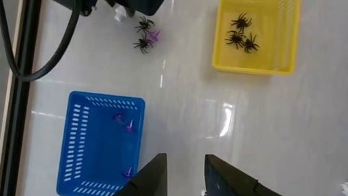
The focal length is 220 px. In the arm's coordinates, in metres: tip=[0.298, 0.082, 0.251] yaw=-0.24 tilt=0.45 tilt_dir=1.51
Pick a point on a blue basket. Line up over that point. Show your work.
Blue basket: pixel (79, 150)
Going straight down, the gripper lands at: (186, 151)
Error right in the picture ≈ -0.172 m
Error up in the picture ≈ 0.001 m
Picture right, in the arm's axes = (cos(yaw), sin(yaw)) = (cos(-0.24), sin(-0.24)) = (0.971, -0.238)
Picture up, in the arm's axes = (-sin(yaw), cos(yaw)) = (0.238, 0.971)
Move = error right × picture right + error up × picture up = -0.172 × (0.971, -0.238) + 0.001 × (0.238, 0.971) = (-0.167, 0.042) m
Target = tip + move = (0.298, 0.082) + (-0.167, 0.042) = (0.131, 0.124) m
Distance to move = √((-0.167)² + 0.042²) = 0.172 m
Lined up before moving (within 0.02 m)? 0.172 ≥ 0.02, so no
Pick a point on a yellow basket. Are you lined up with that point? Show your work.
Yellow basket: pixel (288, 41)
Going straight down, the gripper lands at: (186, 151)
Error right in the picture ≈ 0.148 m
Error up in the picture ≈ 0.159 m
Picture right, in the arm's axes = (cos(yaw), sin(yaw)) = (cos(-0.24), sin(-0.24)) = (0.971, -0.238)
Picture up, in the arm's axes = (-sin(yaw), cos(yaw)) = (0.238, 0.971)
Move = error right × picture right + error up × picture up = 0.148 × (0.971, -0.238) + 0.159 × (0.238, 0.971) = (0.182, 0.119) m
Target = tip + move = (0.298, 0.082) + (0.182, 0.119) = (0.480, 0.201) m
Distance to move = √(0.182² + 0.119²) = 0.217 m
Lined up (within 0.02 m)? 0.217 ≥ 0.02, so no
